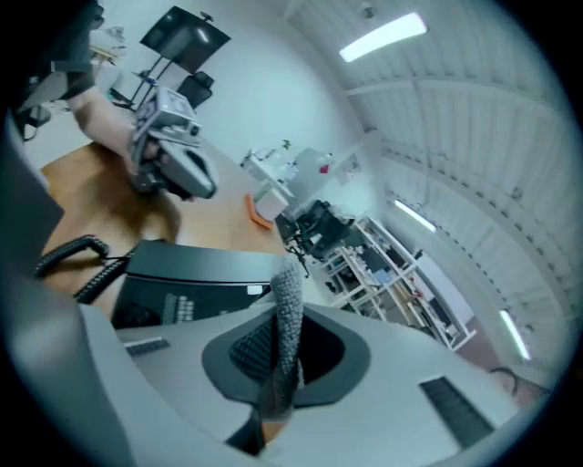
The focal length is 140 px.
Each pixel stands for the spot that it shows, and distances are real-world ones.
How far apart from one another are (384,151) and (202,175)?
3483mm

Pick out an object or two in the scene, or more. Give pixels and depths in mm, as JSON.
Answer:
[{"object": "grey cloth", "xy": [289, 320], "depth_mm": 79}]

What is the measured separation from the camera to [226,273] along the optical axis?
0.143 m

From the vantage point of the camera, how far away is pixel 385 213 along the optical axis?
12.791 ft

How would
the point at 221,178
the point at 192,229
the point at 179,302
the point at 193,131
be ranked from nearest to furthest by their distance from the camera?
the point at 179,302 → the point at 193,131 → the point at 192,229 → the point at 221,178

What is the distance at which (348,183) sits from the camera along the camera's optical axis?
2.841m

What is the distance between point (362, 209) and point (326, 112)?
8.277ft

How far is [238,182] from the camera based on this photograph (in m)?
0.557

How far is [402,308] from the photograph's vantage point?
2006 millimetres

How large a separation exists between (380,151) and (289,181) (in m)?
2.545

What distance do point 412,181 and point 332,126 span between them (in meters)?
1.968

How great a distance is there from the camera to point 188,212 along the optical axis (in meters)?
0.229

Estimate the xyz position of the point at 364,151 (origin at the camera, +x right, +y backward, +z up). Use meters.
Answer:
(1.552, -2.435, 1.677)

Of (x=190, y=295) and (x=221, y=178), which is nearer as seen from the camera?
(x=190, y=295)

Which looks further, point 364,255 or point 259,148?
point 364,255

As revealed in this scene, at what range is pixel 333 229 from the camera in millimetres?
1753

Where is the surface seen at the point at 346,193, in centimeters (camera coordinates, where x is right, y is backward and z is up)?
(129.6, -299.9, 88.2)

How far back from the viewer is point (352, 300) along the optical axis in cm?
256.3
